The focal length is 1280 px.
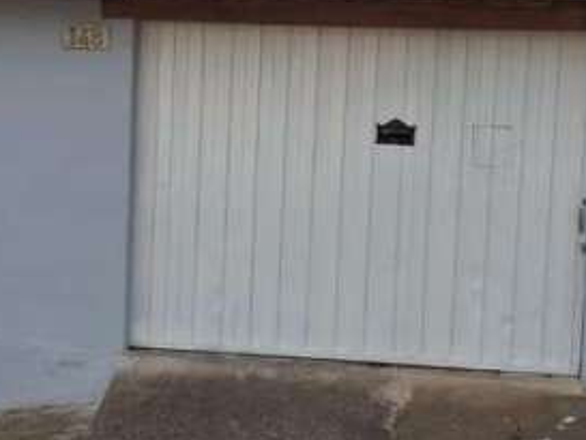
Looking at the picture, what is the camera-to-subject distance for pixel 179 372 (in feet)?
25.5

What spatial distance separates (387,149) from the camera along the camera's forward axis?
304 inches

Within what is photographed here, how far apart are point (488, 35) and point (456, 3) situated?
32 cm

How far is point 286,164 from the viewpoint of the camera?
25.6ft

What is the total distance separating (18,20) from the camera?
7.79m

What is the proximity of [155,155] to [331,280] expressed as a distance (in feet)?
4.35

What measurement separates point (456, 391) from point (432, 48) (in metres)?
2.03

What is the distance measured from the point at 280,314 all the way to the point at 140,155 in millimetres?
1304

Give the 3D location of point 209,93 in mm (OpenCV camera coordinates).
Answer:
(-512, -774, 7818)

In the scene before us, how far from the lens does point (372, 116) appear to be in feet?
25.3

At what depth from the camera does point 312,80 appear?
25.4 feet

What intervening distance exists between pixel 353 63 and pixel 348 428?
2.21 metres

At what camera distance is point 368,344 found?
7858 millimetres

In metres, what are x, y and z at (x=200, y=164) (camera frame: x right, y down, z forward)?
(-0.57, -0.34, 7.86)

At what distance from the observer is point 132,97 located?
25.6 ft

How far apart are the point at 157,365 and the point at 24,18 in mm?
2279

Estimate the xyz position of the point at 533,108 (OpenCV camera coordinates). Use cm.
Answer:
(142, -66, 763)

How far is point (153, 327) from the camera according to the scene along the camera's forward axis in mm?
8002
